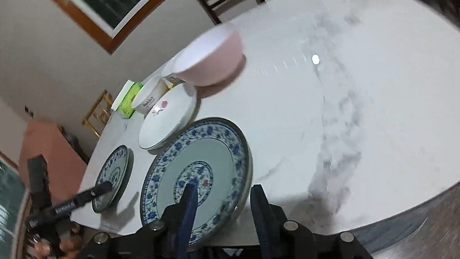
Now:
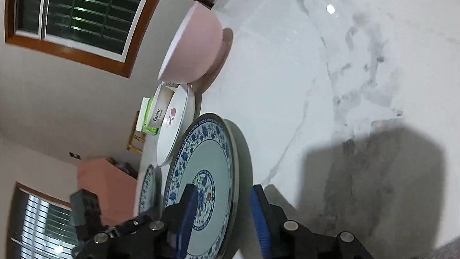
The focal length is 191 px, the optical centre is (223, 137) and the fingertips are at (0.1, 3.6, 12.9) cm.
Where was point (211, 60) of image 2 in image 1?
[222, 76]
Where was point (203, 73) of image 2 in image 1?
[211, 83]
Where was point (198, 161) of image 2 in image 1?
[195, 153]
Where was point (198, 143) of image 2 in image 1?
[198, 139]
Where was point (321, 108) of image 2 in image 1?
[313, 138]
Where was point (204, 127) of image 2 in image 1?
[210, 127]
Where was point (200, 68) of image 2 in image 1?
[211, 78]
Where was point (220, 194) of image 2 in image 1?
[219, 183]
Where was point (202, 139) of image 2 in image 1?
[203, 136]
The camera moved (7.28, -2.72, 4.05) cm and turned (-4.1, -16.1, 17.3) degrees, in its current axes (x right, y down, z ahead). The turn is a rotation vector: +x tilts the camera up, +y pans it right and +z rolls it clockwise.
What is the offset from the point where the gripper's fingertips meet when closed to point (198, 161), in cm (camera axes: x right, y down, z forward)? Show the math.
In image 1: (195, 153)
Lens distortion: small
Corrected for the turn = (195, 153) rotated by (4.1, 16.1, -17.3) degrees = (252, 139)
Parallax in x = 252 - 198 = 54 px
Pixels from centre = 252 - 223 = 29 px
Depth = (focal length * move right - pixels from centre * move ahead) / parallax = (191 * 7.28 - 29 * 4.05) / 54 = (1390.48 - 117.45) / 54 = 1273.03 / 54 = 23.6 cm
Right of the camera = (x - centre x) * depth / focal length = (198 - 223) * 23.6 / 191 = -3.1 cm
Down from the camera = (y - centre y) * depth / focal length = (161 - 137) * 23.6 / 191 = 3.0 cm
From the fingertips = (right, down, depth) - fingertips = (-3.1, 3.0, 23.6) - (0.1, 3.6, 12.9) = (-3.2, -0.6, 10.7) cm
Is that point where the fingertips would close? no
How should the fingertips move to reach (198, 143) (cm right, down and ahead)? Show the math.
In image 1: (198, 139)
Lens distortion: small
Corrected for the turn = (198, 139) rotated by (4.1, 16.1, -17.3) degrees = (251, 125)
Parallax in x = 251 - 198 = 53 px
Pixels from centre = 251 - 223 = 28 px
Depth = (focal length * move right - pixels from centre * move ahead) / parallax = (191 * 7.28 - 28 * 4.05) / 53 = (1390.48 - 113.4) / 53 = 1277.08 / 53 = 24.1 cm
Right of the camera = (x - centre x) * depth / focal length = (198 - 223) * 24.1 / 191 = -3.2 cm
Down from the camera = (y - centre y) * depth / focal length = (143 - 137) * 24.1 / 191 = 0.8 cm
From the fingertips = (right, down, depth) - fingertips = (-3.2, 0.8, 24.1) - (0.1, 3.6, 12.9) = (-3.3, -2.8, 11.2) cm
Is that point where the fingertips would close? no
